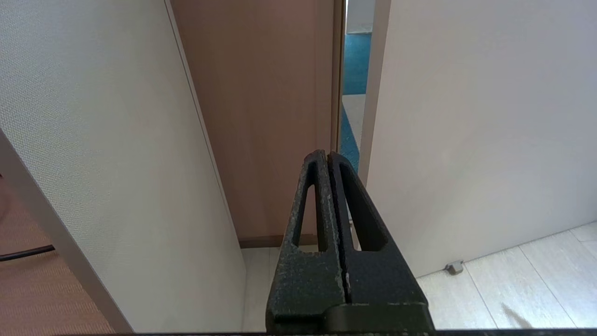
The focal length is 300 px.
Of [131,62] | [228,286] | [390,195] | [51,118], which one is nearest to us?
[51,118]

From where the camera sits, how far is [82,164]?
0.269 m

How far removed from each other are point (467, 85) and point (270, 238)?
0.730 meters

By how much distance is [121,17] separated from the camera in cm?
34.5

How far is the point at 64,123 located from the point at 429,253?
0.799 m

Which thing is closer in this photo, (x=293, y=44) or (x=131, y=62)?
(x=131, y=62)

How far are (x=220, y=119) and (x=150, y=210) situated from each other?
0.378m

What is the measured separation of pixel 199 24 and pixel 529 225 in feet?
3.209

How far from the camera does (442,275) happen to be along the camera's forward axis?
2.815 feet

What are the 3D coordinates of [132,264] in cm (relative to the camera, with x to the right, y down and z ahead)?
(-18.6, 10.2, 33.5)

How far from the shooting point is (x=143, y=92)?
387 mm

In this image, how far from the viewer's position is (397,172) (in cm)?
58.9

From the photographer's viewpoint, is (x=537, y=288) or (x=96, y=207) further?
(x=537, y=288)

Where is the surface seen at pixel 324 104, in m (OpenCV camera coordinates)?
(0.059, -0.163, 0.724)

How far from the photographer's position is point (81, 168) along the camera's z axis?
0.268 meters

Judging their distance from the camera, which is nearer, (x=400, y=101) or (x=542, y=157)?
(x=400, y=101)

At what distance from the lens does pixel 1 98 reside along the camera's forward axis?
7.85 inches

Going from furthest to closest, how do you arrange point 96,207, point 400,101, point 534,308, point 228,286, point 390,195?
point 534,308
point 228,286
point 390,195
point 400,101
point 96,207

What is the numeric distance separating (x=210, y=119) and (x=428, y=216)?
0.554 metres

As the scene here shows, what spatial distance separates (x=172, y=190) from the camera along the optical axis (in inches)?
17.72

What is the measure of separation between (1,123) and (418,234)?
2.416 feet

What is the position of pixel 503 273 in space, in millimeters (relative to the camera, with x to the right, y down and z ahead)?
(577, 286, 852)

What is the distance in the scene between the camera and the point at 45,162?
230 millimetres
